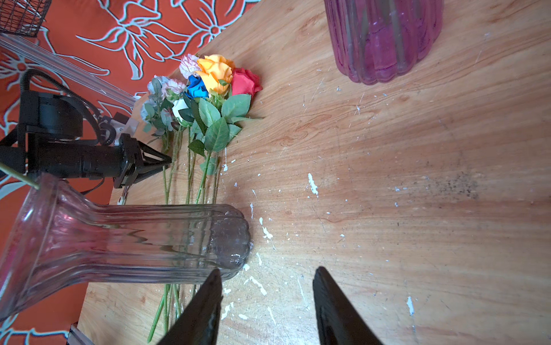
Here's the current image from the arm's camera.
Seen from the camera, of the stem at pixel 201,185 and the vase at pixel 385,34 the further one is the stem.
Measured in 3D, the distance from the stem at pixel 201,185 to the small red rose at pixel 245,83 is 19.0 cm.
